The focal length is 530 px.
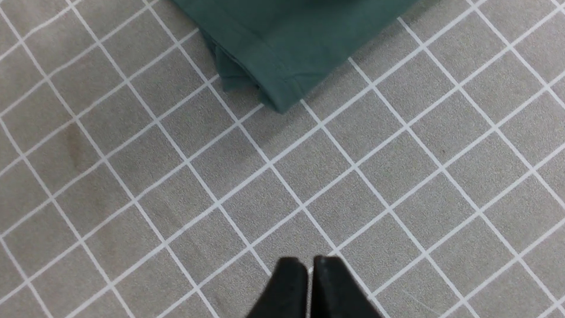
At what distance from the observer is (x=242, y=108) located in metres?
0.401

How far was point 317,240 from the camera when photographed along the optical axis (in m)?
0.380

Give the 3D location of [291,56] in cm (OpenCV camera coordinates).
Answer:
(0.6, -7.0, 36.6)

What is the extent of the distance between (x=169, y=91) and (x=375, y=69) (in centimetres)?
15.6

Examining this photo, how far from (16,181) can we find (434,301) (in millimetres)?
317

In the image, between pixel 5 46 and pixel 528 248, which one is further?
pixel 5 46

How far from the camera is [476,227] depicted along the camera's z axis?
37.2cm

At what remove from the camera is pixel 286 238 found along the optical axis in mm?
382

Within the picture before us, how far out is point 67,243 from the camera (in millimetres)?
396

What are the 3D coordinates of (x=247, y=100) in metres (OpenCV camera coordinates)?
(-0.026, -0.044, 0.401)

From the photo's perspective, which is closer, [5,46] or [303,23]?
[303,23]

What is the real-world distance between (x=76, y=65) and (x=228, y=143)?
0.134m

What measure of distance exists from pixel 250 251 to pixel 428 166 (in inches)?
5.59

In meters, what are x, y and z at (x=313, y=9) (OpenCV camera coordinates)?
(0.021, -0.104, 0.372)

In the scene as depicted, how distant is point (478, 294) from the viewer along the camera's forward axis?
1.196 ft

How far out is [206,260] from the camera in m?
0.384

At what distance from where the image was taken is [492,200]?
1.227 feet

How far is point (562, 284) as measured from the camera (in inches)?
14.19

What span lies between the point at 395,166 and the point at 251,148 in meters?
0.106

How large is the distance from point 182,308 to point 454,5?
0.300 metres
